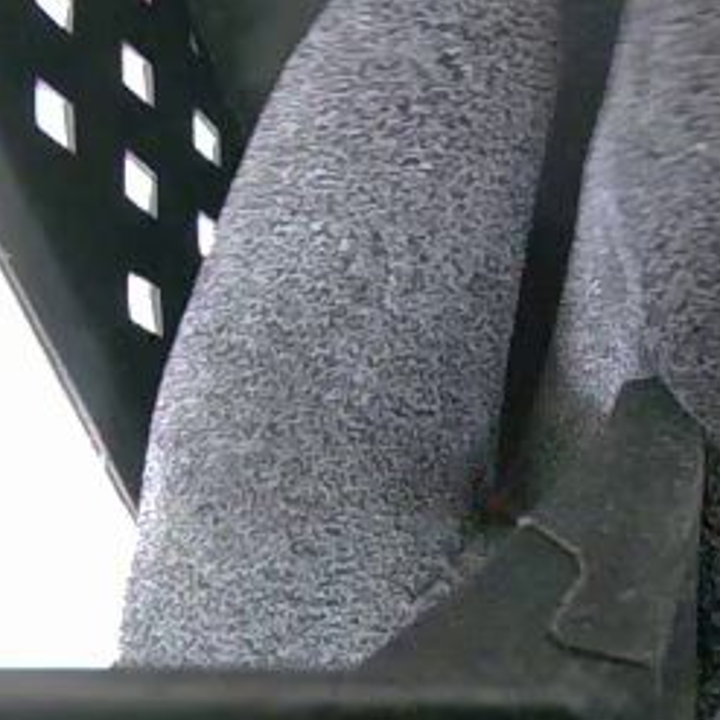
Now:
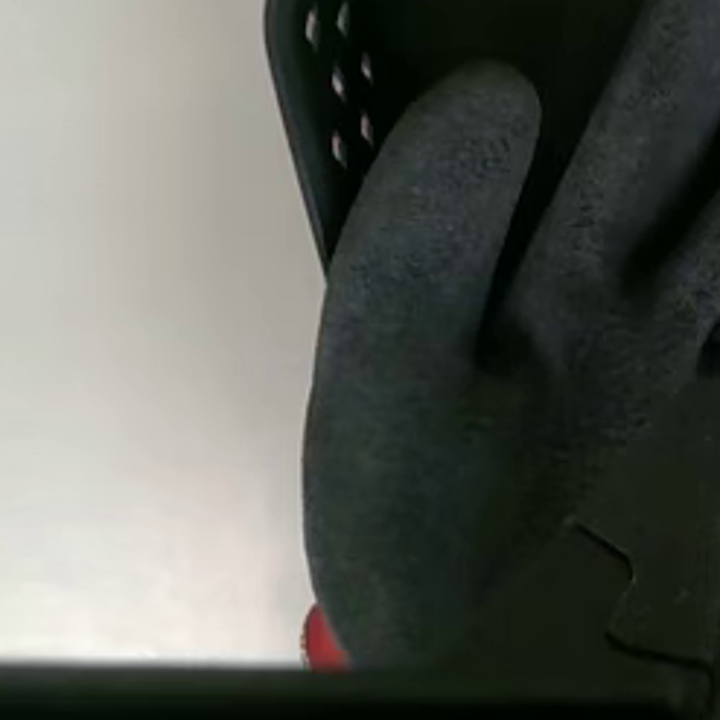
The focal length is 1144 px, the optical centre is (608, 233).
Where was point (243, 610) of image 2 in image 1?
out of view
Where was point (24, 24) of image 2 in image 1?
out of view
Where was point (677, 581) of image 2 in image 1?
on the gripper
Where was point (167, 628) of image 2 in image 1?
out of view
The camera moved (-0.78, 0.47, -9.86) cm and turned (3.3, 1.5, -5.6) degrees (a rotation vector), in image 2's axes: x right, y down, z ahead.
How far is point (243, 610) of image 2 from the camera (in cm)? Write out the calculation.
Match in image 1: out of view, so can't triangulate
Estimated depth ≈ 29.2 cm
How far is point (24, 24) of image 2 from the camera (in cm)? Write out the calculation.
Match in image 1: out of view, so can't triangulate
Estimated depth ≈ 25.7 cm
